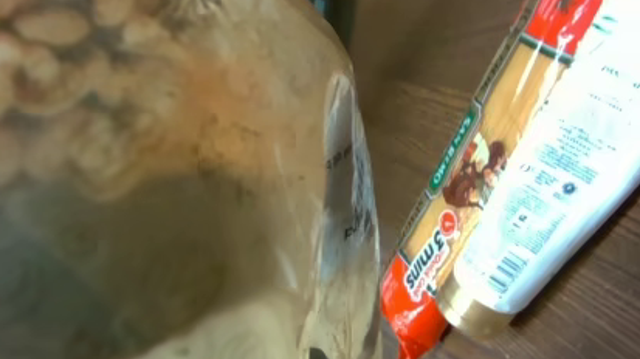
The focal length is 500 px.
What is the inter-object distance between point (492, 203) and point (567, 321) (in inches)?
3.20

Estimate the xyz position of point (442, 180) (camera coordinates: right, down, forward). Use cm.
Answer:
(9.0, 0.1, 38.0)

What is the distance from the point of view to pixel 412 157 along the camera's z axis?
1.563 ft

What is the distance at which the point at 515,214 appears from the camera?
29.9 cm

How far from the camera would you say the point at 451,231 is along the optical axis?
0.359 metres

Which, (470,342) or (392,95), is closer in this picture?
(470,342)

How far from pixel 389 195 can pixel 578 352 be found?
239 mm

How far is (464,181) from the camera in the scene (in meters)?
0.356

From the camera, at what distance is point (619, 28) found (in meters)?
0.275

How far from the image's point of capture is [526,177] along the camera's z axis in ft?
0.972

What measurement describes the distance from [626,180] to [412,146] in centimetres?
22.4

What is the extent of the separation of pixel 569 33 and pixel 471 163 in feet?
0.326

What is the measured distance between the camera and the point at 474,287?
1.023 feet

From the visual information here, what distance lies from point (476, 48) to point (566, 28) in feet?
0.402

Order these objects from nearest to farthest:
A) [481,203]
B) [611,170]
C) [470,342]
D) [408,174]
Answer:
[611,170]
[481,203]
[470,342]
[408,174]

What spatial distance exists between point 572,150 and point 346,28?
43.9 cm

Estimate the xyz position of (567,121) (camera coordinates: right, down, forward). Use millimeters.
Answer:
(136, -32, 284)

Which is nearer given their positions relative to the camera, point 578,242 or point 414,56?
point 578,242

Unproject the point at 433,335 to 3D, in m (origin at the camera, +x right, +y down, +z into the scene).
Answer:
(0.085, 0.118, 0.382)

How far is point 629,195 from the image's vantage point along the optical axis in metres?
0.282

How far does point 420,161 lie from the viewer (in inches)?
18.31

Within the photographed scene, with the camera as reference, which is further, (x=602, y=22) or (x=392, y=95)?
(x=392, y=95)

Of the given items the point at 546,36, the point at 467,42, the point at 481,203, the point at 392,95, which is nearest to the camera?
the point at 546,36
